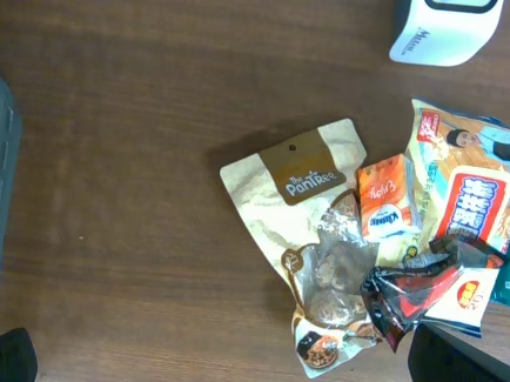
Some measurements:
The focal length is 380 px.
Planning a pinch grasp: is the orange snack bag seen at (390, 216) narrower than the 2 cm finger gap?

no

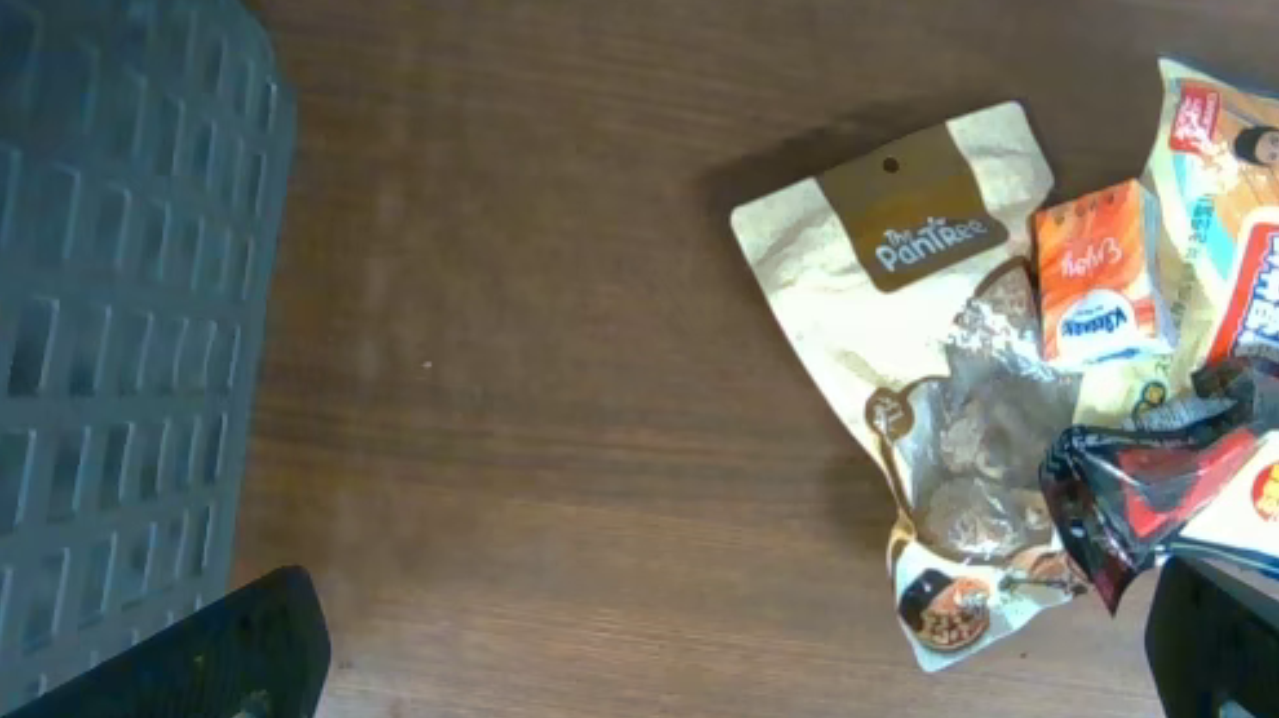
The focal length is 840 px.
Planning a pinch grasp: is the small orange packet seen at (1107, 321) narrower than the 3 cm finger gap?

no

